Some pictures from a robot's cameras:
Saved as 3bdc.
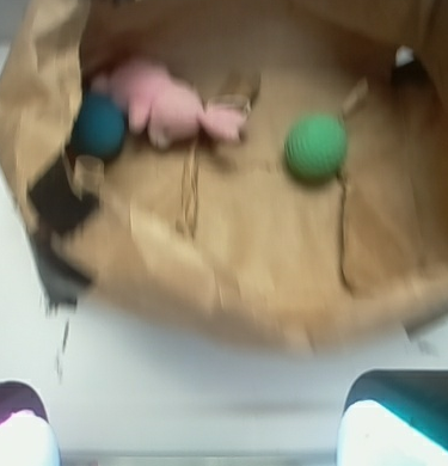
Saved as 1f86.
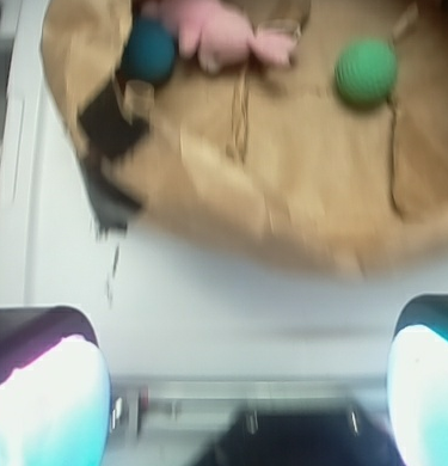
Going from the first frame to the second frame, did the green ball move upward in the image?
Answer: yes
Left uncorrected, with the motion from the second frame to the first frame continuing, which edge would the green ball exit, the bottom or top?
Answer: bottom
